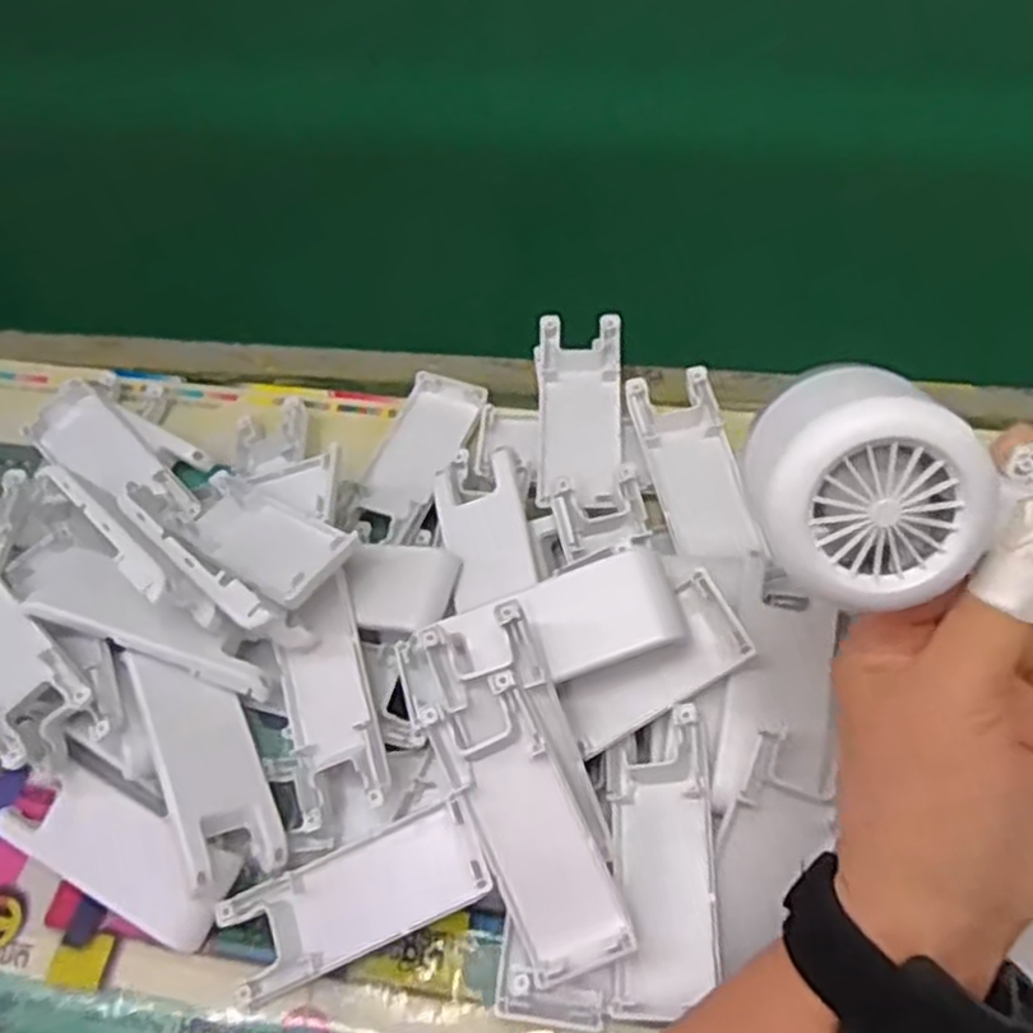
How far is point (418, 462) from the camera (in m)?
0.459
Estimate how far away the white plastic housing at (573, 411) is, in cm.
45.3
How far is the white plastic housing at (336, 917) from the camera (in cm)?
35.5
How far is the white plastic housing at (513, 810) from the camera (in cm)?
34.3
